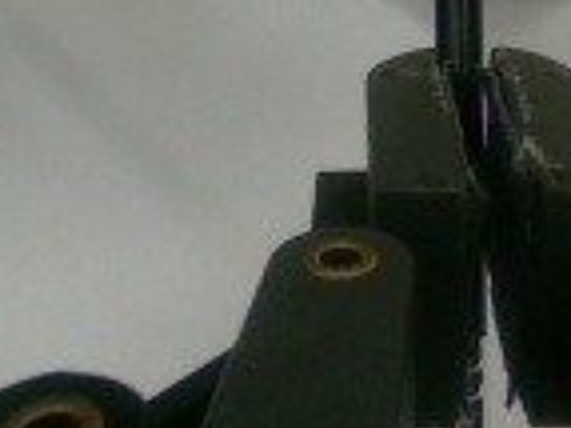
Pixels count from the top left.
- Who's farther from the camera here, the spot at 473,294 or the spot at 137,18?
- Probably the spot at 137,18.
- For this photo, is the spot at 441,310 or the spot at 561,58 closer to the camera?
- That would be the spot at 441,310.
- Depth reading at the spot at 29,290? In cm, please.
- Estimated at 20.9 centimetres.
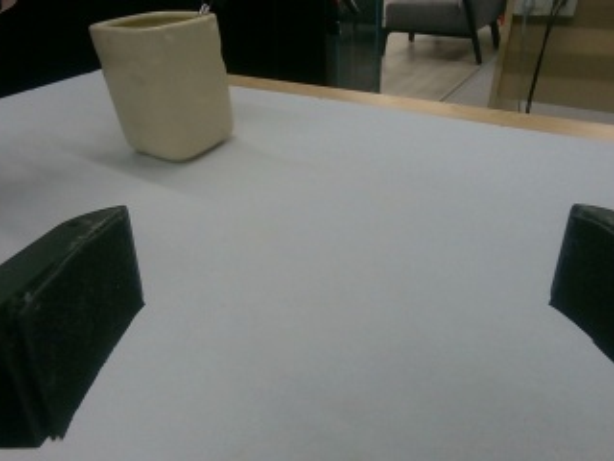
- Depth reading at the spot at 444,175? In cm, please.
- Estimated at 31.7 centimetres.
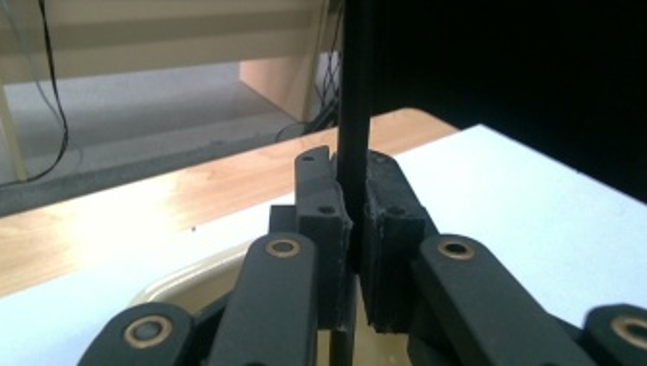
- Depth reading at the spot at 159,235? In cm, please.
- Estimated at 31.5 centimetres.
